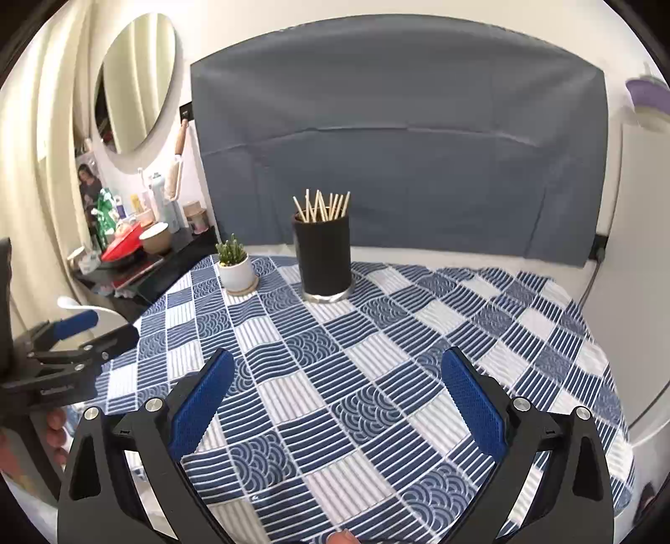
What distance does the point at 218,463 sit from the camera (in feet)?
0.78

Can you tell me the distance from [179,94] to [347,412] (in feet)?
3.00

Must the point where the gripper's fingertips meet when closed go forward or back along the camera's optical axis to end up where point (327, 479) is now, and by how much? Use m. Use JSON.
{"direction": "forward", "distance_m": 0.095}

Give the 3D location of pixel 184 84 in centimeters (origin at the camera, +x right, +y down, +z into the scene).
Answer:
(-45.1, -58.9, 50.6)

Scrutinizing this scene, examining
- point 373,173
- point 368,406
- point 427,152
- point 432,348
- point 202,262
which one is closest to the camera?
point 368,406

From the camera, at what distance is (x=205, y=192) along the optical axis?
70.2 cm

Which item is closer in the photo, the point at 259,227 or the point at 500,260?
the point at 500,260

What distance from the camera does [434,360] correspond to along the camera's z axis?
360 millimetres

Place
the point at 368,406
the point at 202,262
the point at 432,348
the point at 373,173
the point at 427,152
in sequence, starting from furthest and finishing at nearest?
the point at 202,262 > the point at 373,173 > the point at 427,152 > the point at 432,348 > the point at 368,406

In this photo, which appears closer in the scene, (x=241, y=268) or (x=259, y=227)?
(x=241, y=268)

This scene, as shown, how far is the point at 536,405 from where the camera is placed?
0.825ft

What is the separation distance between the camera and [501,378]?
306 millimetres

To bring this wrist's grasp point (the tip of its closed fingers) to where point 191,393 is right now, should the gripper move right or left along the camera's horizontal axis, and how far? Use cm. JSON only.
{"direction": "left", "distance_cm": 5.1}

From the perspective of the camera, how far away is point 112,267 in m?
0.58

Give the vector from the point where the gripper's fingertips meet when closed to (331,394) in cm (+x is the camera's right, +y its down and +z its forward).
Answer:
(-0.6, 12.0, 19.9)

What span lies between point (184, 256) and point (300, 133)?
46.1cm

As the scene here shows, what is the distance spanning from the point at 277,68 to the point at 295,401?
2.283ft

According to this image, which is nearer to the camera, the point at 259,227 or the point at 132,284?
the point at 132,284

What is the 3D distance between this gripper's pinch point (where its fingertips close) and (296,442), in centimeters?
21.8

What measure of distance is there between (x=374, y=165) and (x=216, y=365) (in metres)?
0.56

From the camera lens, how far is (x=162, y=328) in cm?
45.7

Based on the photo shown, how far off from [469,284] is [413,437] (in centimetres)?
36.4

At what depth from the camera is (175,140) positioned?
611mm

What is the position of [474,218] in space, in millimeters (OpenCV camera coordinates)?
(339, -149, 550)

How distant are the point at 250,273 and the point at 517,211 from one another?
653 millimetres

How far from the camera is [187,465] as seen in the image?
0.23 m

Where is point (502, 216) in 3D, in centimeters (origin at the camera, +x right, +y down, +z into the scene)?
(41.2, -15.7, 52.2)
